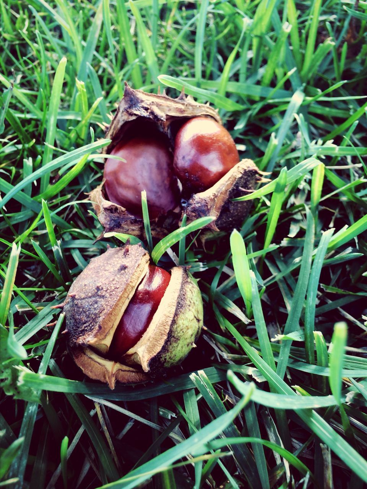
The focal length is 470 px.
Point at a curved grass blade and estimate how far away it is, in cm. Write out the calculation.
Location: (298, 295)
Edge pixels: (281, 377), (310, 211)
Apparent size = sqrt((310 - 281)^2 + (377 - 211)^2) = 169 px
Actual size ≈ 6.1 cm
Distance = focal length * actual size / apparent size = 470 * 6.1 / 169 = 17.0 cm
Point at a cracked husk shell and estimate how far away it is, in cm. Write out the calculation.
Location: (198, 202)
Edge pixels: (119, 104), (227, 230)
Apparent size = sqrt((227 - 119)^2 + (230 - 104)^2) = 166 px
Actual size ≈ 6.2 cm
Distance = focal length * actual size / apparent size = 470 * 6.2 / 166 = 17.6 cm
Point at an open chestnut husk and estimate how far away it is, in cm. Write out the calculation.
Location: (170, 167)
Edge pixels: (104, 150), (254, 186)
Apparent size = sqrt((254 - 104)^2 + (186 - 150)^2) = 154 px
Actual size ≈ 5.7 cm
Distance = focal length * actual size / apparent size = 470 * 5.7 / 154 = 17.4 cm
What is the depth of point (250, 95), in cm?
22.0
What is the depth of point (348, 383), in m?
0.16
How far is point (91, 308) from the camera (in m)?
0.15
